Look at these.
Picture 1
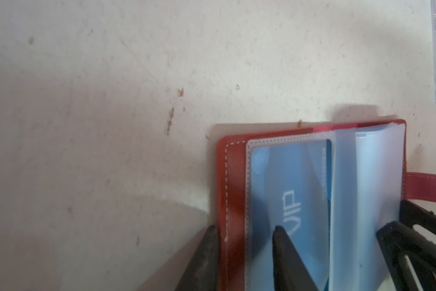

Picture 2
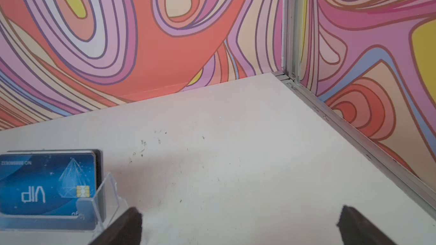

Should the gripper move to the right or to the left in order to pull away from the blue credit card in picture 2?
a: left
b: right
b
